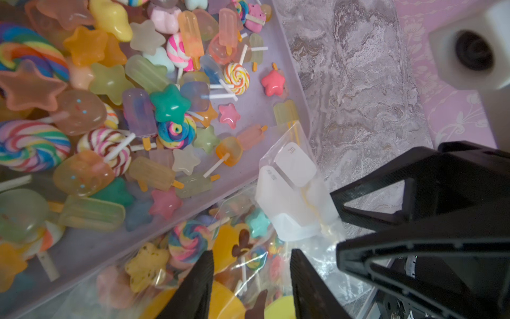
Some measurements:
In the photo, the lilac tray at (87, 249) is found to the left of the gripper.
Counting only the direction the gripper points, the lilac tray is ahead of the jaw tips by 0.9 cm.
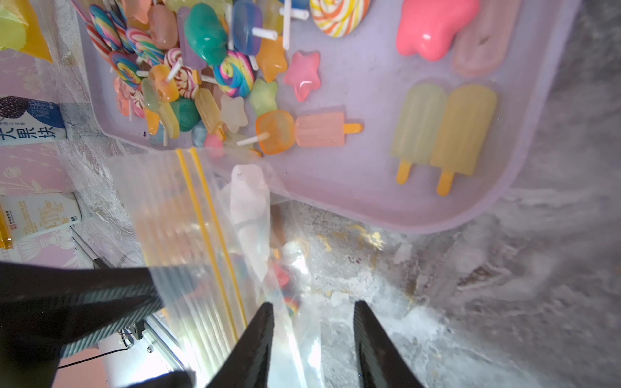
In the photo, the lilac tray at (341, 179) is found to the right of the gripper.
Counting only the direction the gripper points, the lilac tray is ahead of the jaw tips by 3.8 cm.
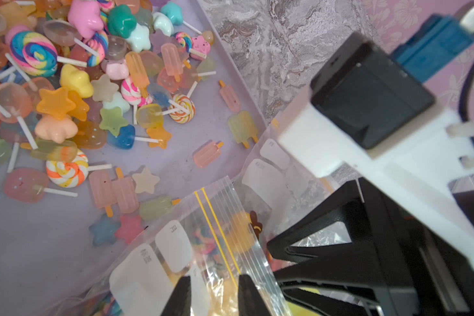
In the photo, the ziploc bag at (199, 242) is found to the left of the gripper.
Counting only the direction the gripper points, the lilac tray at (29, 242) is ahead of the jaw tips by 4.6 cm.
